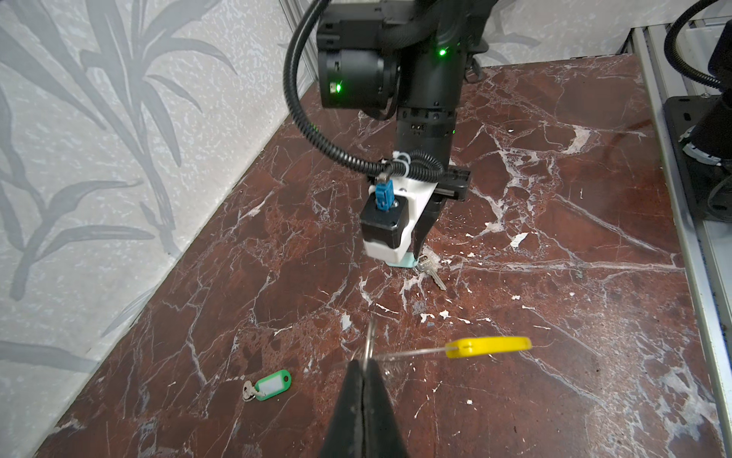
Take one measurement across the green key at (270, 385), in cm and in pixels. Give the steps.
Actual size ≈ 6.6 cm
Opposite edges: (242, 395), (291, 379)
Size in pixels = sqrt((291 - 242)^2 + (395 - 379)^2) = 52 px
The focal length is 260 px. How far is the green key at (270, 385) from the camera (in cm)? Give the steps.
Distance from the camera = focal length * actual size / size in pixels = 260 * 6.6 / 52 = 33.0 cm
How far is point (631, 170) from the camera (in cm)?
33.8
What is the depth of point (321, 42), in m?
0.19
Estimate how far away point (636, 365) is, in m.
0.24
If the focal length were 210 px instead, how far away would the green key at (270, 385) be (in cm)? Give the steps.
Distance from the camera = focal length * actual size / size in pixels = 210 * 6.6 / 52 = 26.7 cm
